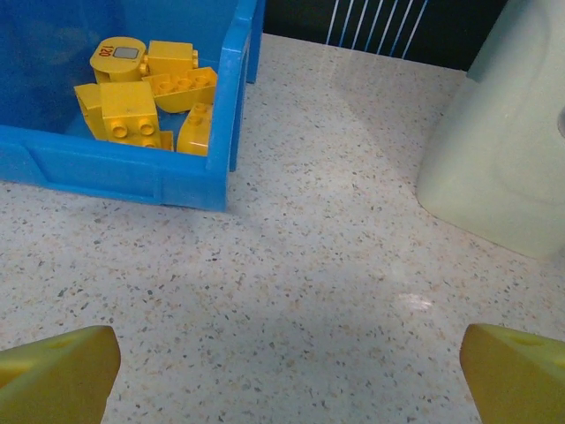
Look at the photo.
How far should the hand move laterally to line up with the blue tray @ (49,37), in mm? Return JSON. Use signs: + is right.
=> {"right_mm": -177}
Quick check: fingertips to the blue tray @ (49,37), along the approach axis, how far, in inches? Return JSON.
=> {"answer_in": 8.6}
